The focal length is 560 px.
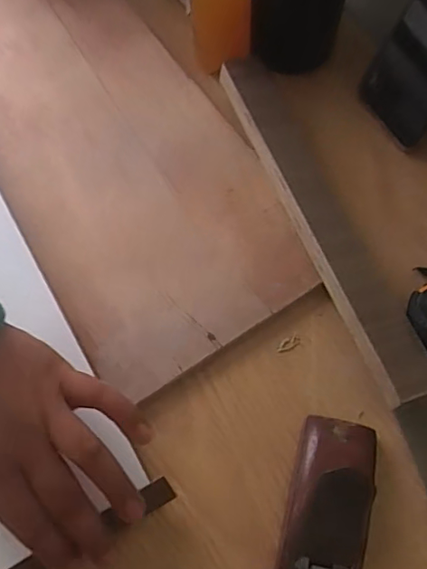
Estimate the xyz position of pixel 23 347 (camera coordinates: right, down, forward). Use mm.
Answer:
(-113, 38, 329)

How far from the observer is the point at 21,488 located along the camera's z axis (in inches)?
11.30

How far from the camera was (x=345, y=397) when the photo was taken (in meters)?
0.393

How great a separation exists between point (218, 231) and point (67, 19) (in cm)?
26.1

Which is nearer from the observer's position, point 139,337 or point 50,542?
point 50,542

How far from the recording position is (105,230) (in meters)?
0.433

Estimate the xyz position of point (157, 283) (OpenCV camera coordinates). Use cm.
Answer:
(-4.2, -0.1, 41.6)

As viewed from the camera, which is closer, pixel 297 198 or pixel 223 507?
pixel 223 507

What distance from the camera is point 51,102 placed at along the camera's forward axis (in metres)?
0.486

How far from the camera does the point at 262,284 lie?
41.4 centimetres

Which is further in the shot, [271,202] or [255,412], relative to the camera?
[271,202]

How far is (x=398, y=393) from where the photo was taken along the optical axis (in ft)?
1.171

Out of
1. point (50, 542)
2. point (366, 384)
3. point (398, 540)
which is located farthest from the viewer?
point (366, 384)

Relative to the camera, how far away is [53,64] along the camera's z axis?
1.645 ft

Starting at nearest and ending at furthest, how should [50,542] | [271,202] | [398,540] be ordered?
[50,542] < [398,540] < [271,202]

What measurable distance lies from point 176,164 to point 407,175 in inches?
7.41

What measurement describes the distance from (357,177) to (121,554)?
330mm

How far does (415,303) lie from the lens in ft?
1.274

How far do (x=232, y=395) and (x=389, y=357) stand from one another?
11.1 cm

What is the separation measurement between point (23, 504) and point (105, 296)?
0.540ft

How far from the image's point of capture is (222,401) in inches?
15.52

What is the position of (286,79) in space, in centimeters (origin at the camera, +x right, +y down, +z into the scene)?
(6.3, -17.8, 49.0)

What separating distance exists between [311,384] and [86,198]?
0.742 feet
